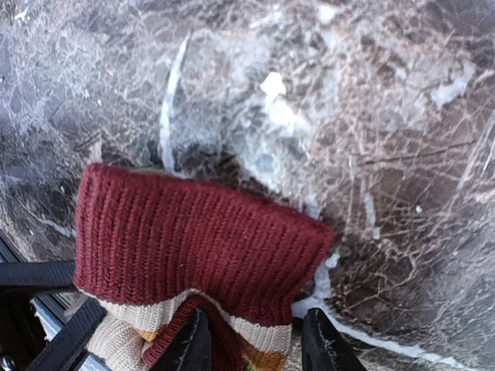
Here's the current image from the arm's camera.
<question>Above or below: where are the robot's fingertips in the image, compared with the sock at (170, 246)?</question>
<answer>below</answer>
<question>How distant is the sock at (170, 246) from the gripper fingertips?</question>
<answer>47 millimeters</answer>
